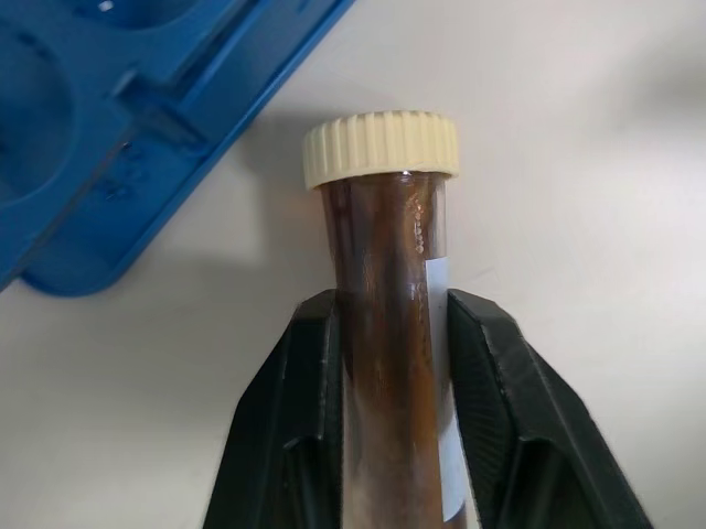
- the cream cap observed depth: 8.0 centimetres
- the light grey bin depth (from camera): not in this picture
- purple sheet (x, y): not found
